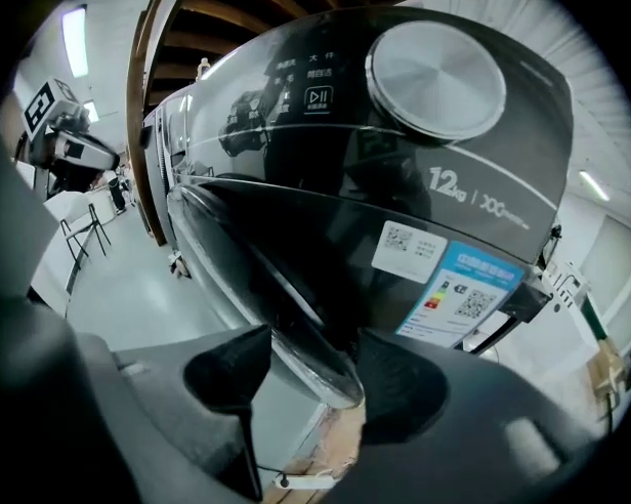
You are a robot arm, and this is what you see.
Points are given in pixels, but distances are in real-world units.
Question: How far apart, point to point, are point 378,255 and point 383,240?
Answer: About 11 millimetres

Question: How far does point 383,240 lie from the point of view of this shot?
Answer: About 91 millimetres

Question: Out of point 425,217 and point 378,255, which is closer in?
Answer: Point 425,217

